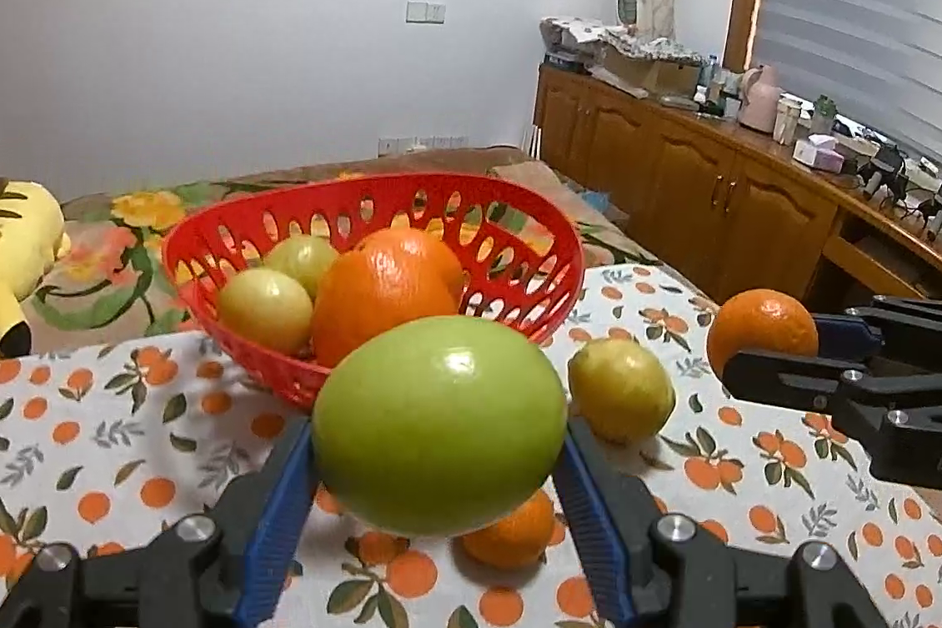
(1) If I nudge the orange @ (762, 319) closer to the green apple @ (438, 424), which way does it travel in the photo, right or left?
[1] right
[2] left
Solution: 2
(2) In a depth map coloured red for near and blue for far, would the green apple be bluer than the orange @ (762, 319)?
[1] no
[2] yes
Solution: 1
(3) Filling the blank in 'the green apple is to the ___ of the orange @ (762, 319)', which word makes it false, right or left?
[1] left
[2] right
Solution: 2
(4) First claim: the green apple is closer to the camera than the orange @ (762, 319). Second claim: the orange @ (762, 319) is closer to the camera than the green apple. Which should be accepted, the second claim or the first claim?
[1] the first claim
[2] the second claim
Solution: 1
